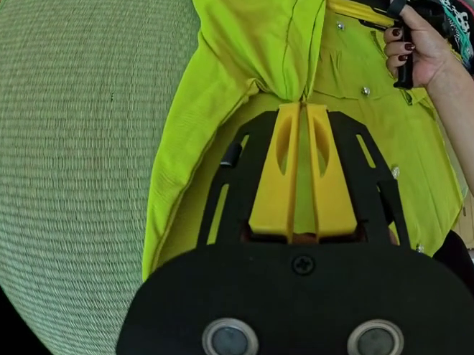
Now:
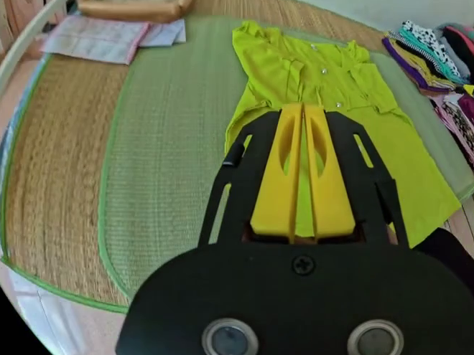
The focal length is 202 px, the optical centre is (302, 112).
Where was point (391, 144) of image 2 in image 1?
[411, 123]
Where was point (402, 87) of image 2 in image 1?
hidden
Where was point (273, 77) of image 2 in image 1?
out of view
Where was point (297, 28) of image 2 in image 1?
out of view
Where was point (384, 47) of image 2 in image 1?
out of view
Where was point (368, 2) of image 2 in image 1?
out of view
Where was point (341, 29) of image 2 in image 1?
out of view
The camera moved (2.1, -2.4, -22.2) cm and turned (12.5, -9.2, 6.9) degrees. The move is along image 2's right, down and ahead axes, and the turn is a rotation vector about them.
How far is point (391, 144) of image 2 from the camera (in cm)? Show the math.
Match in image 1: (411, 123)
Lens distortion: too large to triangulate
Estimated depth ≈ 53.9 cm
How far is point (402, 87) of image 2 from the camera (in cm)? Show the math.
Match in image 1: hidden, so can't triangulate
Estimated depth ≈ 79.4 cm
